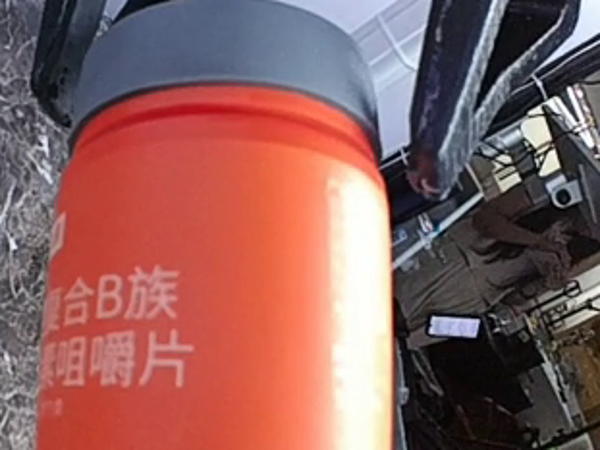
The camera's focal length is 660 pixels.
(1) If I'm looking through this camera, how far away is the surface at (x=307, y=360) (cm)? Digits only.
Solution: 7.4
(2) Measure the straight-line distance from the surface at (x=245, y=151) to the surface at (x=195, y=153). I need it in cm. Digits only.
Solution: 0.6
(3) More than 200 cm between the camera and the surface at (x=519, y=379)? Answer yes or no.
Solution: Yes
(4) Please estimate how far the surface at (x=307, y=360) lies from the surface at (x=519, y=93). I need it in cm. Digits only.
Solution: 81.4
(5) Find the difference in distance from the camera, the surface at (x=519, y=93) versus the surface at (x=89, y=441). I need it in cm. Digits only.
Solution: 74.6
